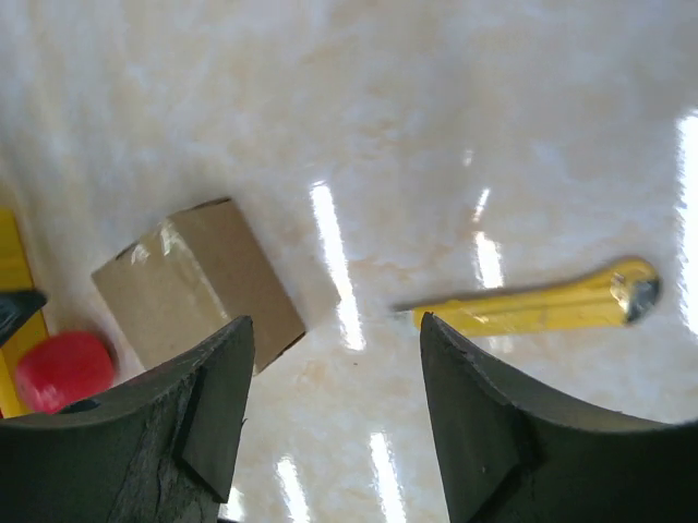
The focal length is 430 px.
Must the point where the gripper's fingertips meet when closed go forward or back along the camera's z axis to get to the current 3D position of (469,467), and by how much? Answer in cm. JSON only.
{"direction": "back", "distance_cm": 5.9}

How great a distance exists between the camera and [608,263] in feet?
0.72

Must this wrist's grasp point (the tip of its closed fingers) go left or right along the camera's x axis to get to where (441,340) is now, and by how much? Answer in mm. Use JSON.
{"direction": "right", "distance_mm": 29}

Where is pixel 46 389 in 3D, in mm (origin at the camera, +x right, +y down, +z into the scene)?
(-264, 109, 369)

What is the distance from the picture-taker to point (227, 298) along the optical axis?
268 mm

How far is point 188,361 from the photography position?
0.330ft

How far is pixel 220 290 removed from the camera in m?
0.27

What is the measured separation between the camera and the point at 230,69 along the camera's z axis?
0.907ft

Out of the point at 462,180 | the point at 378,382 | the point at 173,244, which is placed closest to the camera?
the point at 462,180

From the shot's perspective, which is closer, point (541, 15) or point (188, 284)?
point (541, 15)

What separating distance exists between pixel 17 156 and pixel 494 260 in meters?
0.43

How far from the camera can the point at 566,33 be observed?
19.9cm

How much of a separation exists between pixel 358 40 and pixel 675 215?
0.19 metres

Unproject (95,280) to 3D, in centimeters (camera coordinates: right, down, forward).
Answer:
(-18.0, 1.1, 30.2)

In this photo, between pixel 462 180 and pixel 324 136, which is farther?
pixel 324 136

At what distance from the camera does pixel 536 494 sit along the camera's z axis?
6.1 cm

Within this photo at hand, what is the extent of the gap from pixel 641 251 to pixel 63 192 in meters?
0.44

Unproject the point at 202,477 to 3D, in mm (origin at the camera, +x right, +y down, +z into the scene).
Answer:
(-32, 47, 93)

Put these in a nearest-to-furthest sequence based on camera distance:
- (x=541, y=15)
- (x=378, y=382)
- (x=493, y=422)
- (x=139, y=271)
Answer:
(x=493, y=422) < (x=541, y=15) < (x=139, y=271) < (x=378, y=382)

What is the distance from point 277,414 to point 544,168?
27.2cm

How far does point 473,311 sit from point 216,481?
0.585ft

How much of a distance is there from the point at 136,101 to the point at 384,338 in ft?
0.83

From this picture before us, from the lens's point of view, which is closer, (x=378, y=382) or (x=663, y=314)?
(x=663, y=314)

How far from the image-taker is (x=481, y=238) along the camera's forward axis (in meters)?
0.24

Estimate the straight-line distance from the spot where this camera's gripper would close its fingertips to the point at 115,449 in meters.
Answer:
0.10

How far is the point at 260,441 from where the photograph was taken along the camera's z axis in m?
0.37

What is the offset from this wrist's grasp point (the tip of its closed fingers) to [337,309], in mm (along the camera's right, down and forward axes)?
(-4, 11, 149)
